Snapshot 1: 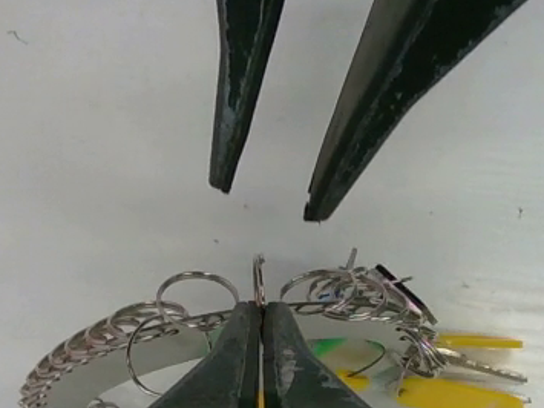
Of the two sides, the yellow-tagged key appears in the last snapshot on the right.
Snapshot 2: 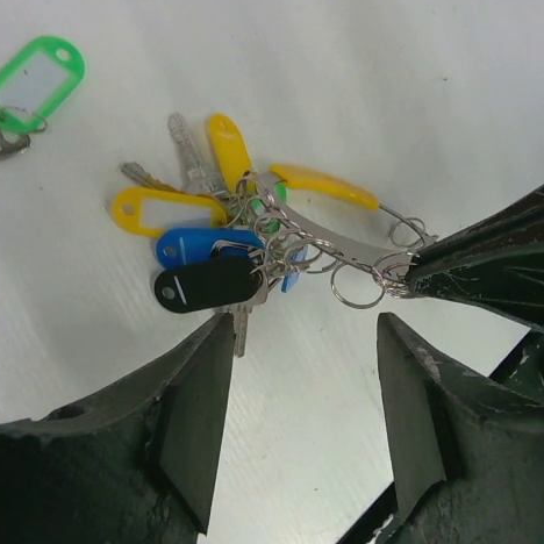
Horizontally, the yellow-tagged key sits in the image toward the left.
